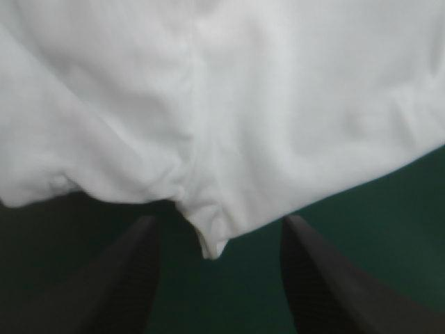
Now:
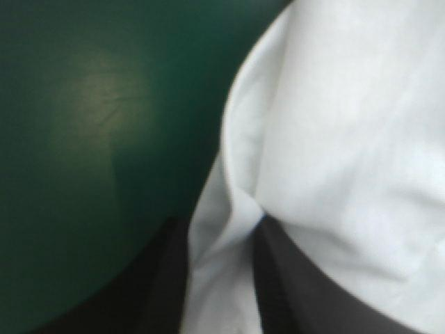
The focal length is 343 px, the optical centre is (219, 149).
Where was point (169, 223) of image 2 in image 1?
on the gripper
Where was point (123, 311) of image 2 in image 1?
on the gripper
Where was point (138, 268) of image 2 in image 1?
on the gripper
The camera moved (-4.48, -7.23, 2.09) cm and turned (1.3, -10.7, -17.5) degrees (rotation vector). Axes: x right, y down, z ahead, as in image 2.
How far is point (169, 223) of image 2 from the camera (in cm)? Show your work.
In image 1: it moves with the camera, so can't triangulate
Estimated depth ≈ 10.8 cm
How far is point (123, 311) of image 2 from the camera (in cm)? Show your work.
In image 1: it moves with the camera, so can't triangulate
Estimated depth ≈ 6.5 cm
